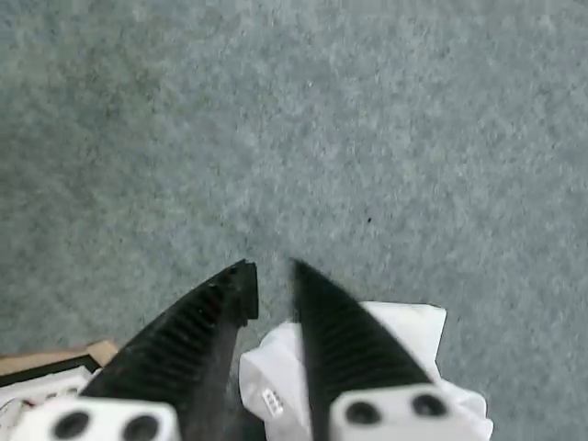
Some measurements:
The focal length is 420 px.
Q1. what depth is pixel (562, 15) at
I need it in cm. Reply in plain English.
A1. Pixel (562, 15) has a depth from the camera of 33 centimetres.

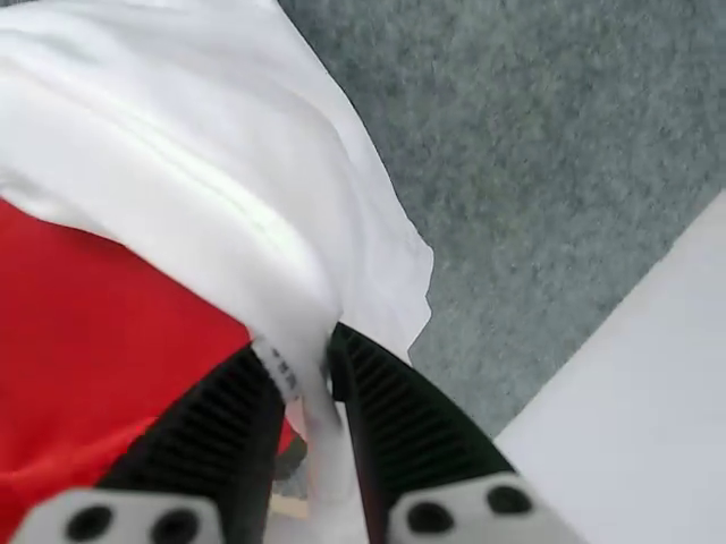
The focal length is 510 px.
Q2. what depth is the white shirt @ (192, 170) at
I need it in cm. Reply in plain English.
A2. The white shirt @ (192, 170) has a depth from the camera of 14 centimetres.

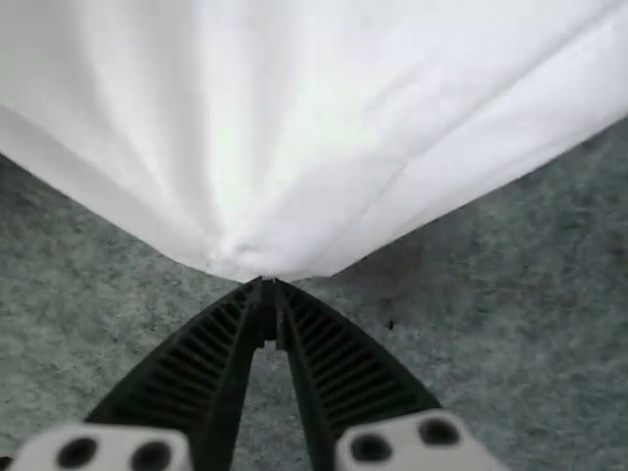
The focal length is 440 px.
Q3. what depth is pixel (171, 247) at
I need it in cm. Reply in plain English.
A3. Pixel (171, 247) has a depth from the camera of 14 centimetres.

